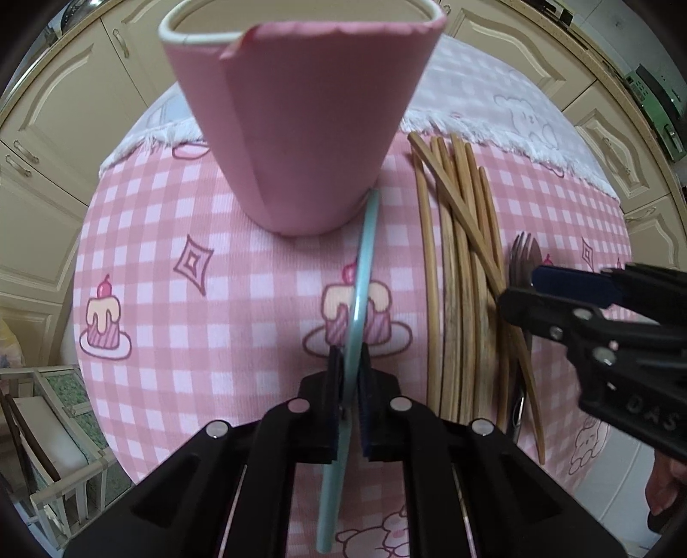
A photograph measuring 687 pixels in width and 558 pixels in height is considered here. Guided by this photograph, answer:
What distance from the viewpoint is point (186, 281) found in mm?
123

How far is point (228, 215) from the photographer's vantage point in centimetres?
13.1

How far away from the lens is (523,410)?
131mm

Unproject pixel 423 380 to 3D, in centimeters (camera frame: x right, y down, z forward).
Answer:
(4.1, 4.9, 13.1)

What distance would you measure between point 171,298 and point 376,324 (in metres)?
0.111

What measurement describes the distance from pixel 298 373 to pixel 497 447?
0.095 meters

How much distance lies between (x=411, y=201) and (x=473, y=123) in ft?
0.320

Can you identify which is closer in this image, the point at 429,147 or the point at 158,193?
the point at 158,193

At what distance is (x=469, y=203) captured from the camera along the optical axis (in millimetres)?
146

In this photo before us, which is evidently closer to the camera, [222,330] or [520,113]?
[222,330]

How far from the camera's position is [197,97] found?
46 mm

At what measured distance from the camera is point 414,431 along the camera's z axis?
64mm

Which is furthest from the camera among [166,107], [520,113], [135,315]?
[520,113]

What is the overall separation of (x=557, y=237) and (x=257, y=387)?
0.236 meters

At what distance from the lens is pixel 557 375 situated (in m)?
0.142

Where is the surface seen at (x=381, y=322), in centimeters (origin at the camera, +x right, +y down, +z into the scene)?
(1.8, 1.8, 13.3)

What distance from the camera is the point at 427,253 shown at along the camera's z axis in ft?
0.461

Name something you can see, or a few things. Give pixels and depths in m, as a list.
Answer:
- tall pink paper cup (301,116): 0.051 m
- flat pale-teal plastic utensil (359,296): 0.128 m
